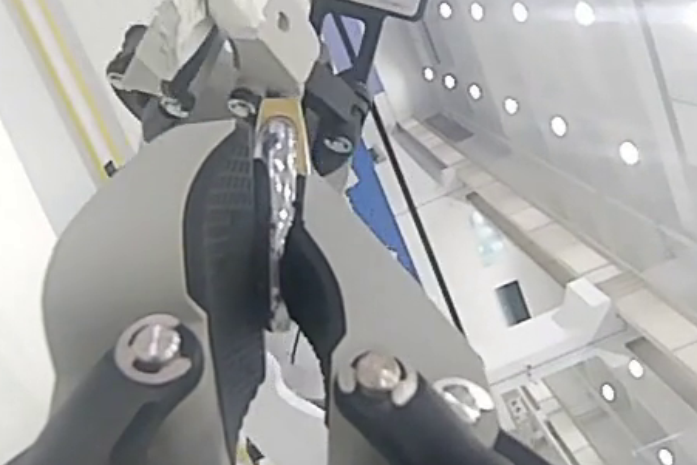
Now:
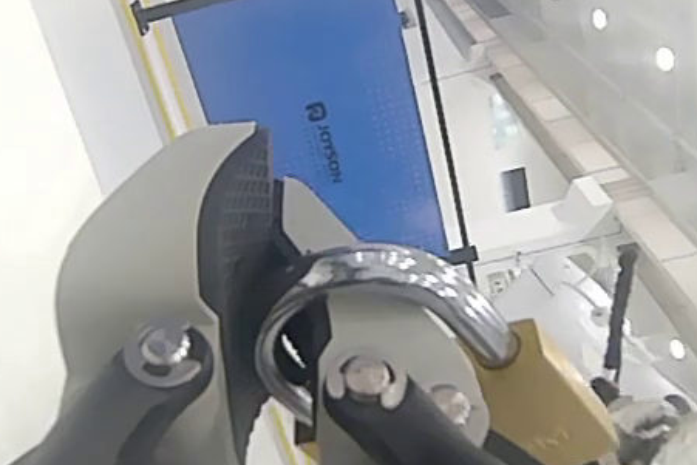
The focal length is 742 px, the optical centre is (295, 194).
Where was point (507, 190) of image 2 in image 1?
[504, 305]
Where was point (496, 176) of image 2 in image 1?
[491, 293]
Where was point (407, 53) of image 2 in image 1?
[382, 185]
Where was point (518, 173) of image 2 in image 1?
[512, 287]
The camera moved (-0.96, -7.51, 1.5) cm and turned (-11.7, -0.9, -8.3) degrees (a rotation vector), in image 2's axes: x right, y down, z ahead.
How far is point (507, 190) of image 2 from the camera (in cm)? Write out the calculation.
Match in image 1: (504, 305)
Lens distortion: small
Without the rotation = (504, 305) rotated by (11.7, 0.9, 8.3) degrees = (507, 183)
Parallax in y = 183 − 190 = -7 px, too small to triangulate
Depth by eye ≈ 712.0 cm
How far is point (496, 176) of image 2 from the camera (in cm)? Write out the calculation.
Match in image 1: (491, 293)
Lens distortion: small
Without the rotation = (491, 293) rotated by (11.7, 0.9, 8.3) degrees = (496, 169)
Parallax in y = 169 − 176 = -7 px, too small to triangulate
Depth by eye ≈ 709.4 cm
